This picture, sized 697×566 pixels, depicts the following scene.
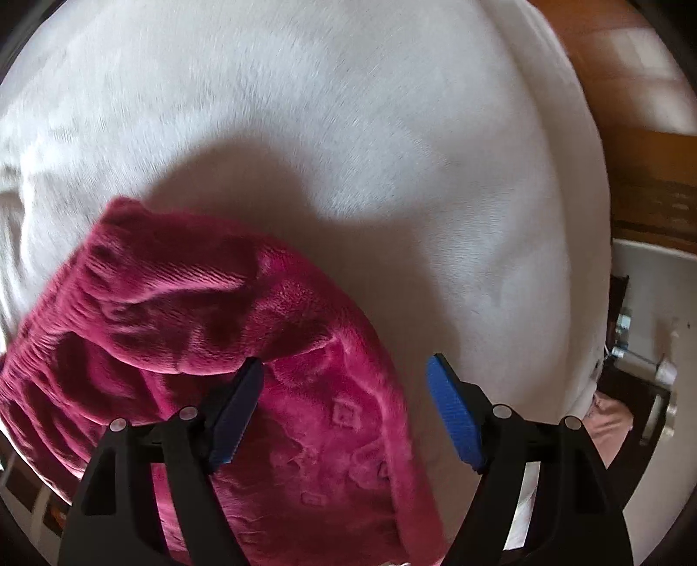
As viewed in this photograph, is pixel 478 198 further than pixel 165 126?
Yes

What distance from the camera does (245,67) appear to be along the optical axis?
0.090 m

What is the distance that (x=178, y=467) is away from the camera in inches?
1.88

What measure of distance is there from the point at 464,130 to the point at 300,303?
0.457 ft

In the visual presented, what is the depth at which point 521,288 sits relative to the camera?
18.6 centimetres

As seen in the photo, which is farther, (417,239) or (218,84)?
(417,239)

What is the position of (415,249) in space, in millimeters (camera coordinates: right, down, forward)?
(38, -20, 143)

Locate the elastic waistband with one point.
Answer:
(45,330)

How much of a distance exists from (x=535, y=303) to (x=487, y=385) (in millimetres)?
86

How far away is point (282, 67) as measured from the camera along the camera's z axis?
9.5cm

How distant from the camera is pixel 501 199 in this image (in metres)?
0.155

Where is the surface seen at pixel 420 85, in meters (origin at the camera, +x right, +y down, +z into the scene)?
(0.042, -0.114, 0.116)

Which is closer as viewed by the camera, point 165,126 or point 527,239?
point 165,126

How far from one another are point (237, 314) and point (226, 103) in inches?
4.03

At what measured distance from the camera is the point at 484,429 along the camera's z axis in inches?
2.81

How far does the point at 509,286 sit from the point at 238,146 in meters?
0.201

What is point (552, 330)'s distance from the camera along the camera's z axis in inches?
9.02

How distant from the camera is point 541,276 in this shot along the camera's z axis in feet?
0.636
